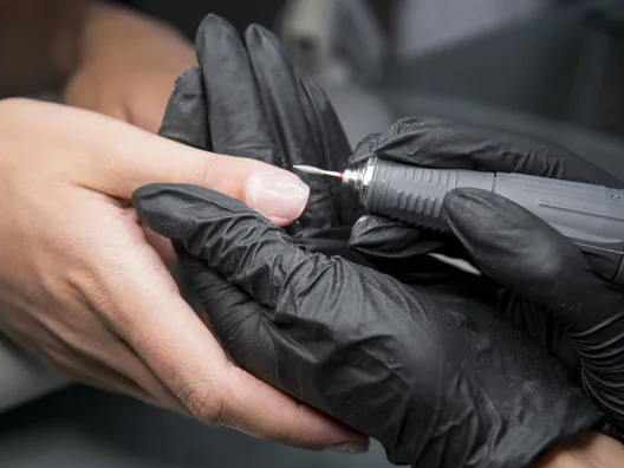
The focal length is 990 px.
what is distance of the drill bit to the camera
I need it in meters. About 0.283 m.
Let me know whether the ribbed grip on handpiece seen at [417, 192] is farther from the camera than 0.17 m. Yes.
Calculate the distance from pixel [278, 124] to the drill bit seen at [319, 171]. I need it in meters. About 0.027 m.
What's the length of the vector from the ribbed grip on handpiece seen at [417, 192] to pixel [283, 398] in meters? About 0.067 m.
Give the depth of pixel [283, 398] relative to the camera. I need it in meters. About 0.272 m.
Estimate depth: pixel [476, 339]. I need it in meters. About 0.268 m.
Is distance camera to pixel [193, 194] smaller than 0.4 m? Yes.
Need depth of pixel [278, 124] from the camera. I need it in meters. About 0.302 m.
